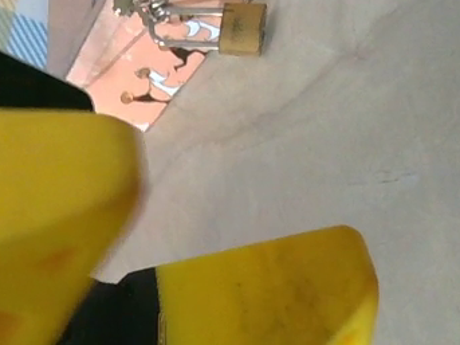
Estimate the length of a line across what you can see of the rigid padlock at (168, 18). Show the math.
Actual size ~ 9.7 cm
Edges: (115, 11), (265, 32)
Size in the image = sqrt((265 - 115)**2 + (32 - 11)**2) = 151 px
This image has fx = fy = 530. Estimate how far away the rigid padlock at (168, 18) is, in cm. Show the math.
Depth = focal length * actual size / size in the image = 530 * 9.7 / 151 = 34.0 cm
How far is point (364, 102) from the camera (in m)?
0.247
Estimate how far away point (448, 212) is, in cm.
20.1
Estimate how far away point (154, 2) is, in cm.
33.3
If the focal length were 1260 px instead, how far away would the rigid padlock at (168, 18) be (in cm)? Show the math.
Depth = focal length * actual size / size in the image = 1260 * 9.7 / 151 = 80.9 cm
